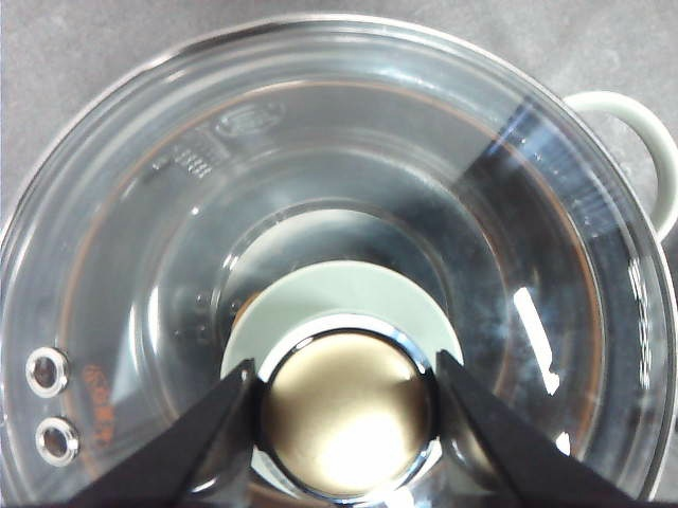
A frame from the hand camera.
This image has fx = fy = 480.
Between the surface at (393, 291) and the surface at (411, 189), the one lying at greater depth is the surface at (411, 189).
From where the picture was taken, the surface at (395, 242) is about 28.2 centimetres away.
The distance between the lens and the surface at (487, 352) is 26.5 centimetres.
